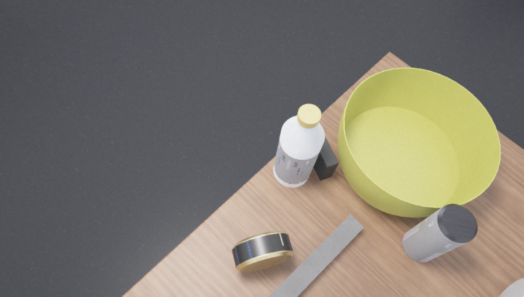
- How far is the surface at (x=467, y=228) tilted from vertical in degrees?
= 90
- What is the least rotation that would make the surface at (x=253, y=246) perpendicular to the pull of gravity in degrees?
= 22
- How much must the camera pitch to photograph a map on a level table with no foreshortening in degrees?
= 27
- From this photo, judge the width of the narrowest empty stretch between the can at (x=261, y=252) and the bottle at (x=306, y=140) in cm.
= 9.1
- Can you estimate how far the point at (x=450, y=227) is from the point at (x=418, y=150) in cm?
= 22.0
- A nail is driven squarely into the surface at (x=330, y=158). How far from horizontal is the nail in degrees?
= 90
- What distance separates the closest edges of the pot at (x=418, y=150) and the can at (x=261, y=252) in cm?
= 13.4
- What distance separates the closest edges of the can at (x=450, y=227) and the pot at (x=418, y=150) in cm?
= 0.4
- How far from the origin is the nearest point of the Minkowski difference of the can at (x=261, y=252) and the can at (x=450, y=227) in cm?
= 18.1
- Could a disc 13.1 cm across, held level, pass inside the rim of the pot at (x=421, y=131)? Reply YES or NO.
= YES
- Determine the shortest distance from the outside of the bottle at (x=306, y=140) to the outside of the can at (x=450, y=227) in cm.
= 17.7
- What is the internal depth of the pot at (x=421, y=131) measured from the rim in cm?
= 9.5
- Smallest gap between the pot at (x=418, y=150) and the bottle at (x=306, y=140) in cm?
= 3.8
